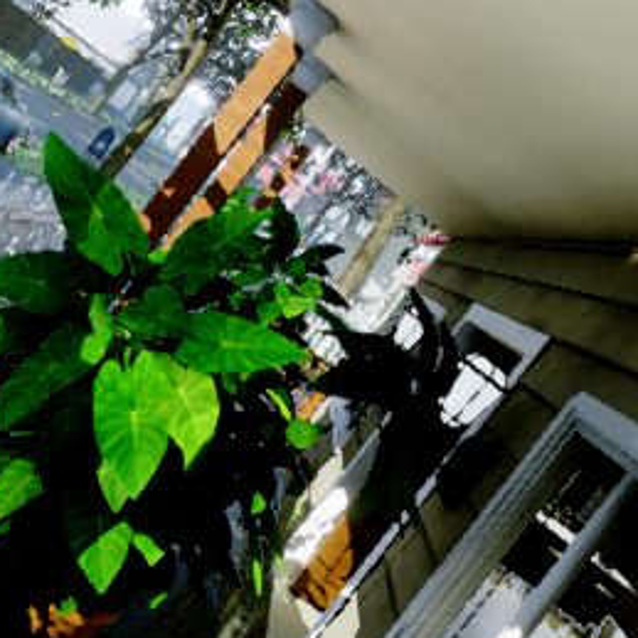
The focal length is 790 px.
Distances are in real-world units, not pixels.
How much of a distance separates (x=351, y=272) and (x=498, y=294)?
32925 mm

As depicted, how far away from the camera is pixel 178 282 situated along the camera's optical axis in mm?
2220

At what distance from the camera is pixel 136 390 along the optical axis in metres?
2.12

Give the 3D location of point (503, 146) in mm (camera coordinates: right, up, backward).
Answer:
(847, 790, -3485)

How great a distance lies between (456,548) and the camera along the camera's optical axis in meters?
2.98

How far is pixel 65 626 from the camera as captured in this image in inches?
113

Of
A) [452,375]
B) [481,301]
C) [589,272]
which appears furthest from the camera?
[481,301]

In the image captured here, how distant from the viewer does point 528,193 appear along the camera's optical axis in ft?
13.0

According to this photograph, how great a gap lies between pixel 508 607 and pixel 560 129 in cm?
725

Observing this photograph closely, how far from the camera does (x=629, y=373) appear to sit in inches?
106

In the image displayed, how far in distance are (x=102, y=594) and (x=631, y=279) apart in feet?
7.53

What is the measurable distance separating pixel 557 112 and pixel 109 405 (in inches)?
67.4

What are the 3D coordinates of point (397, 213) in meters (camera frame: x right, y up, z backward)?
(3.89, 5.17, -37.31)

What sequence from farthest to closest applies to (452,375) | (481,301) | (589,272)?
(481,301) → (589,272) → (452,375)

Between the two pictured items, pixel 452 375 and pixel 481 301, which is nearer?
pixel 452 375

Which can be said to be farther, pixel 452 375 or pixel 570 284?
pixel 570 284

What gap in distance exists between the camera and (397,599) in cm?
316

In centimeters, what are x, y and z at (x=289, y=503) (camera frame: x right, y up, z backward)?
(-21, -145, -639)

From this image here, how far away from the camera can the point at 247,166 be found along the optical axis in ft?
15.8

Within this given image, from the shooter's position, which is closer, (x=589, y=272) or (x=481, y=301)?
(x=589, y=272)

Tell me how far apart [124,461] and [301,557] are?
355 cm

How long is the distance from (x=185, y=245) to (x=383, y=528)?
3.53 meters

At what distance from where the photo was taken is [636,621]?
11923mm
